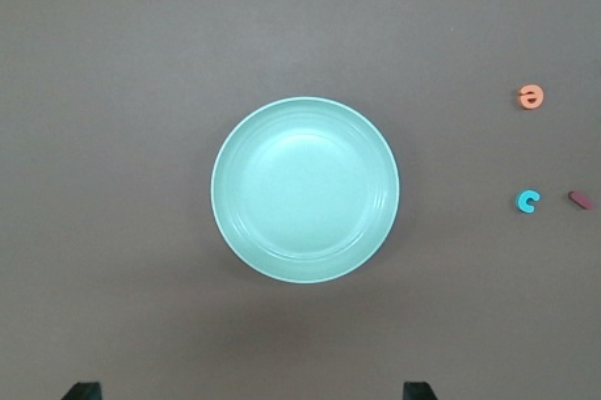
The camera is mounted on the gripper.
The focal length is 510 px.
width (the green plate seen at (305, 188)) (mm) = 198
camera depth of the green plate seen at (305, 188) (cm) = 55.4
